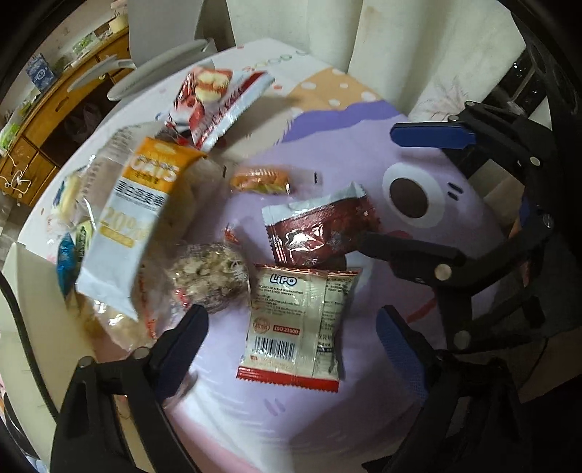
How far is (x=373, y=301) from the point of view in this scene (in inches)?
6.00

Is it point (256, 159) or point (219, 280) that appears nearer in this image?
point (219, 280)

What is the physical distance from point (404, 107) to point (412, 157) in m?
0.09

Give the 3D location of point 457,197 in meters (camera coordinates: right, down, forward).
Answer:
(0.168, -0.049, 0.174)

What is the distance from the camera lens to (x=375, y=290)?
6.09 inches

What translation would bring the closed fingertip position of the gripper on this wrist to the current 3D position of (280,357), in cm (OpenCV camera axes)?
(-0.5, 3.6, 0.0)

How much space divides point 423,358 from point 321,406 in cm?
10.5

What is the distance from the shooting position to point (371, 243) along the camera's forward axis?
10.2 centimetres

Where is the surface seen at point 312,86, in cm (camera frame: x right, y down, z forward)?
(2.7, -19.3, 21.8)

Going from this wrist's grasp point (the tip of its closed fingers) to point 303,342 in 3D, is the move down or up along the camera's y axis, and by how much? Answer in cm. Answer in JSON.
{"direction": "down", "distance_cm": 2.5}

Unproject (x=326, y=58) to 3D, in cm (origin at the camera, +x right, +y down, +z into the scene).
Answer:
(5.3, -27.5, 23.7)

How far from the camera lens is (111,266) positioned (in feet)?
0.34

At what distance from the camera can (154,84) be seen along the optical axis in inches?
10.72

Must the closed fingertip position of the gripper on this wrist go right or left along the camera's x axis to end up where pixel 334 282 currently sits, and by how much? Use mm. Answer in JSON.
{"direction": "right", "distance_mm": 29}

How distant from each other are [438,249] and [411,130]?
9.2 cm

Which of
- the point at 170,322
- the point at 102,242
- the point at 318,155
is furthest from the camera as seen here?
the point at 318,155

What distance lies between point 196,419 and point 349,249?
18.1 cm

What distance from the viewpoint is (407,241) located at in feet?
0.29

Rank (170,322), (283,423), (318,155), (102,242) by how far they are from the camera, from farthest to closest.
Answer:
(318,155)
(170,322)
(283,423)
(102,242)

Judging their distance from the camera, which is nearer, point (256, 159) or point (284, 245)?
point (284, 245)

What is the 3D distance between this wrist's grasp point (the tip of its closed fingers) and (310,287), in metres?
0.02

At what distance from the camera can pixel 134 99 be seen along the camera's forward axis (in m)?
0.24

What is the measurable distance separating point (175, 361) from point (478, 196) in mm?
290

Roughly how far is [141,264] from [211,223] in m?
0.07

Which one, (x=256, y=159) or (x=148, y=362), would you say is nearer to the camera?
(x=148, y=362)

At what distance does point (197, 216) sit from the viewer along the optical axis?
17.4 cm

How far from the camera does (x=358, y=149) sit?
0.619 feet
